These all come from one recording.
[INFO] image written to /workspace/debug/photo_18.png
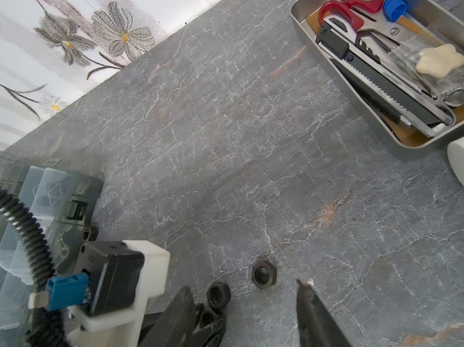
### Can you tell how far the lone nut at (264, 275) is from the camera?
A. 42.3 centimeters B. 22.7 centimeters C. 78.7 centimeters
B

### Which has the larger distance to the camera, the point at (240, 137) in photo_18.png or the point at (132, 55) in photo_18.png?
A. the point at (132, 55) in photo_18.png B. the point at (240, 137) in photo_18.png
A

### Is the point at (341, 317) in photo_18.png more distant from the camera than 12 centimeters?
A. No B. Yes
B

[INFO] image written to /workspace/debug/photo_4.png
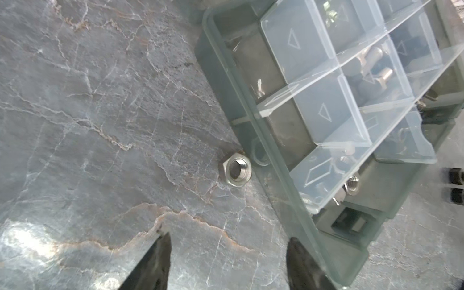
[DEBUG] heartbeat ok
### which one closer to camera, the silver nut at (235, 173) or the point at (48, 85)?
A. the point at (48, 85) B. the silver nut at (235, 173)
A

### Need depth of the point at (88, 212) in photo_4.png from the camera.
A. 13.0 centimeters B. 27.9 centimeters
A

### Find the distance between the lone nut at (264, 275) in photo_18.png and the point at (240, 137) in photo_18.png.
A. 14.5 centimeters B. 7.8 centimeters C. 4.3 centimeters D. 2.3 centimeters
A

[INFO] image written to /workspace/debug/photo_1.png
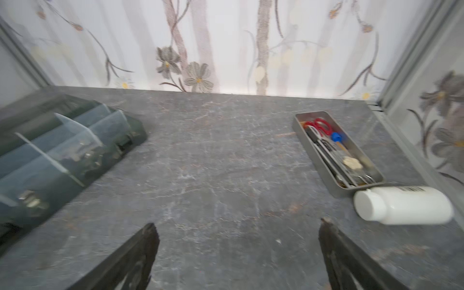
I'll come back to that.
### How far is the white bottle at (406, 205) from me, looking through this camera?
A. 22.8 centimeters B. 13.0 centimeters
A

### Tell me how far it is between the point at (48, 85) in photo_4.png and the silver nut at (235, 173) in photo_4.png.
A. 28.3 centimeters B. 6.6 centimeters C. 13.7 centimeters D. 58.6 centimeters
C

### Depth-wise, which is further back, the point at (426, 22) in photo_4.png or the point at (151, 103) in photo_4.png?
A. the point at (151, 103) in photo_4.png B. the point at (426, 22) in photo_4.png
B

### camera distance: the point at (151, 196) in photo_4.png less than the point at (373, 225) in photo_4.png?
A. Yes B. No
A

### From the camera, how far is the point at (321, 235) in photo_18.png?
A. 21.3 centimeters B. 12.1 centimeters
A

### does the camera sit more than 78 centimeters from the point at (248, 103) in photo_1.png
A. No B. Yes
A

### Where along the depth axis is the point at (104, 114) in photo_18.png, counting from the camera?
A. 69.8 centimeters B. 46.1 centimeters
B

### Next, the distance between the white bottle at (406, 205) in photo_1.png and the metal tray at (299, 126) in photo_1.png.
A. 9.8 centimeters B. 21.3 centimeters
B

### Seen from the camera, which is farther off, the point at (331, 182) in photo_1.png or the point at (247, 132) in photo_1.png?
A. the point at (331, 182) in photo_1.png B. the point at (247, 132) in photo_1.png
B

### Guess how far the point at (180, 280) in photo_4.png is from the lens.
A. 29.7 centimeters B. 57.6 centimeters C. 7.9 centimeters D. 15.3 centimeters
D

